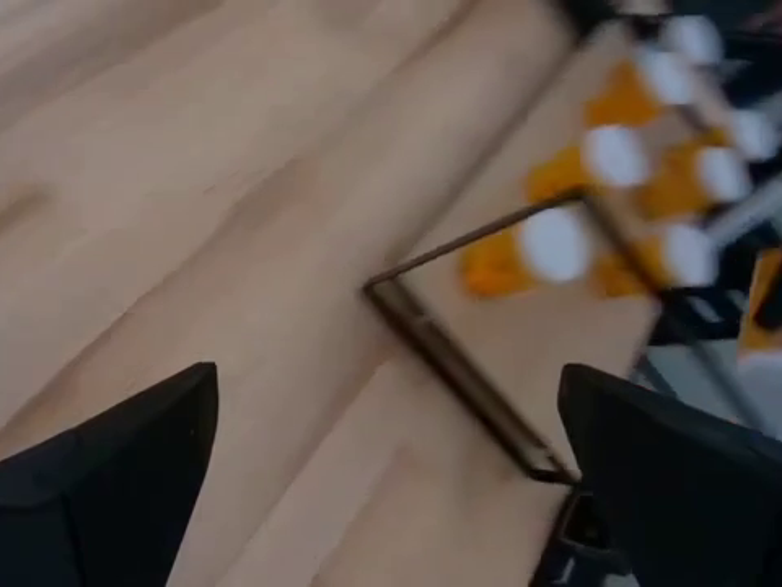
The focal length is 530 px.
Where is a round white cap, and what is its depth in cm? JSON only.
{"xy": [553, 243], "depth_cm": 30.9}
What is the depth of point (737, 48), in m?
0.514
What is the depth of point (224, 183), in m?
0.338
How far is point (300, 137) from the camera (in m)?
0.372
